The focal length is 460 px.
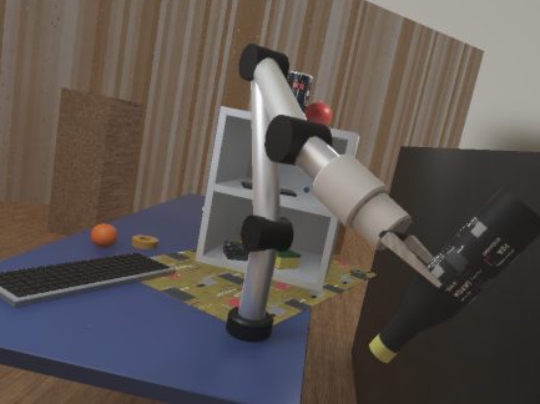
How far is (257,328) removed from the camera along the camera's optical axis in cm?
78.3

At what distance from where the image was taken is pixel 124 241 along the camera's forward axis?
1244 mm

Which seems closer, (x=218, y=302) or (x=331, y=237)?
(x=218, y=302)

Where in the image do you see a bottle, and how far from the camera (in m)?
(463, 269), 0.462 m

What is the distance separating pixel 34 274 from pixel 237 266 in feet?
1.517

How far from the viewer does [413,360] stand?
3.672 ft

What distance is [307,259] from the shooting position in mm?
1334

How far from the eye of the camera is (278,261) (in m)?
1.186

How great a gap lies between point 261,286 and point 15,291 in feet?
1.348

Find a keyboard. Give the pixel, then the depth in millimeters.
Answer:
(71, 278), 880 millimeters

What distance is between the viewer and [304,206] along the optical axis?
1110 millimetres

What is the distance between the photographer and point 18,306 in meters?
0.762

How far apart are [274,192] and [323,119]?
0.568 metres

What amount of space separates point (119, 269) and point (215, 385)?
16.75 inches

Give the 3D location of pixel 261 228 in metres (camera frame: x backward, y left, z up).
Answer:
(-0.755, 0.014, -0.044)

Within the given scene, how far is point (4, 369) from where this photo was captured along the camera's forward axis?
1596 mm

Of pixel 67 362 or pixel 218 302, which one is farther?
pixel 218 302

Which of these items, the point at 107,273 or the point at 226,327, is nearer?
the point at 226,327

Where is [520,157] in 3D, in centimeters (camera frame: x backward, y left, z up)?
(-76.0, -42.2, 7.5)
